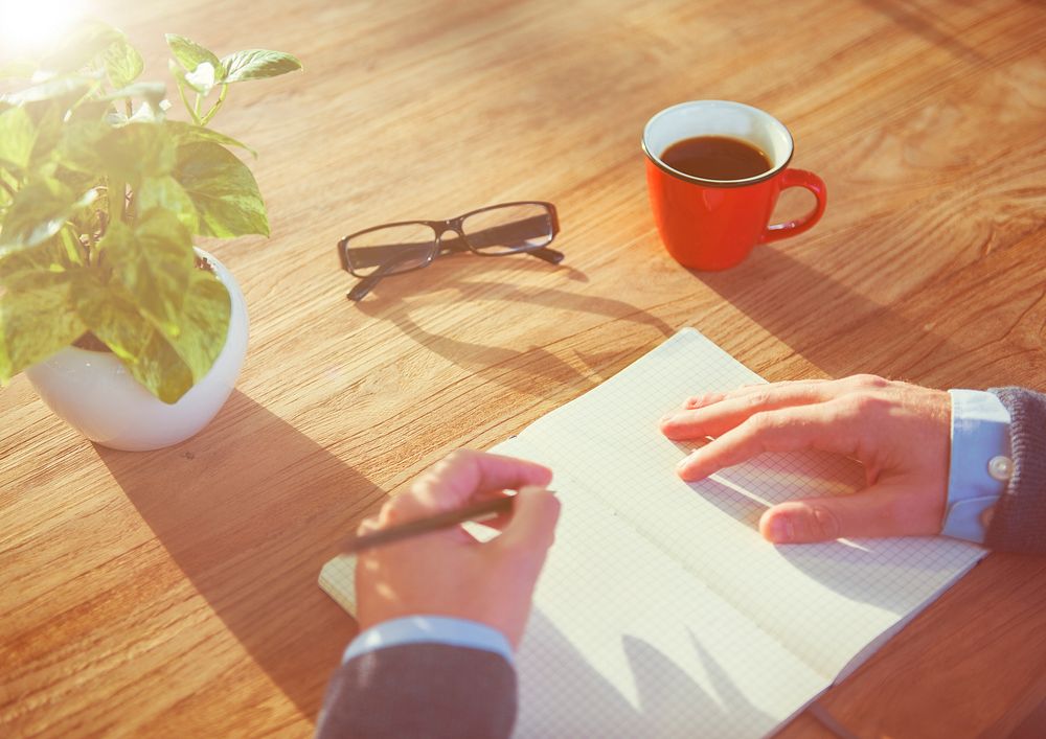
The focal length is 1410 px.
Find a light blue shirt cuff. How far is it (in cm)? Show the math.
Location: (429, 634)
Edges: (349, 643), (502, 634)
Apparent size = √((502 − 349)² + (643 − 634)²) = 153 px
Actual size ≈ 7.0 cm
Distance from the camera = focal length × actual size / apparent size = 1410 × 7.0 / 153 = 64.5 cm
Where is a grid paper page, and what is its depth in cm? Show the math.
Location: (734, 504)
Edges: (575, 399), (906, 621)
Apparent size = √((906 − 575)² + (621 − 399)²) = 399 px
Actual size ≈ 20.8 cm
Distance from the camera = focal length × actual size / apparent size = 1410 × 20.8 / 399 = 73.5 cm
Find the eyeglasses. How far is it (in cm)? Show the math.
Location: (432, 240)
Edges: (340, 259), (558, 222)
Apparent size = √((558 − 340)² + (259 − 222)²) = 221 px
Actual size ≈ 14.3 cm
Distance from the camera = focal length × actual size / apparent size = 1410 × 14.3 / 221 = 91.2 cm
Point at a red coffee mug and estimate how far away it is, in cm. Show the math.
Location: (723, 203)
Edges: (675, 107), (756, 243)
Apparent size = √((756 − 675)² + (243 − 107)²) = 158 px
Actual size ≈ 9.7 cm
Distance from the camera = focal length × actual size / apparent size = 1410 × 9.7 / 158 = 86.6 cm
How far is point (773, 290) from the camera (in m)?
0.89
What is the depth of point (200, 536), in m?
0.76
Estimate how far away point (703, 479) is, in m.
0.76
